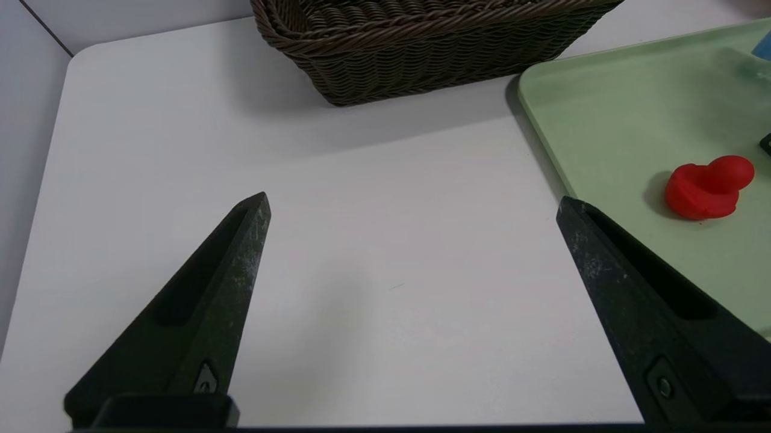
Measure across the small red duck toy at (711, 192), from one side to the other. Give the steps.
Real size: about 3.8 cm
Edges: (705, 165), (717, 217)
Apparent size = sqrt((717 - 705)^2 + (217 - 165)^2) = 53 px
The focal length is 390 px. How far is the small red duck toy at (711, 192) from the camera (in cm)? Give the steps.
Distance = focal length * real size / apparent size = 390 * 3.8 / 53 = 28.0 cm
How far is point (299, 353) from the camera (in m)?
0.258
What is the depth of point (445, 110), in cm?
35.3
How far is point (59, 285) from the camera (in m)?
0.288
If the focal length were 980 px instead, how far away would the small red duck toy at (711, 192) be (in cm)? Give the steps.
Distance = focal length * real size / apparent size = 980 * 3.8 / 53 = 70.3 cm
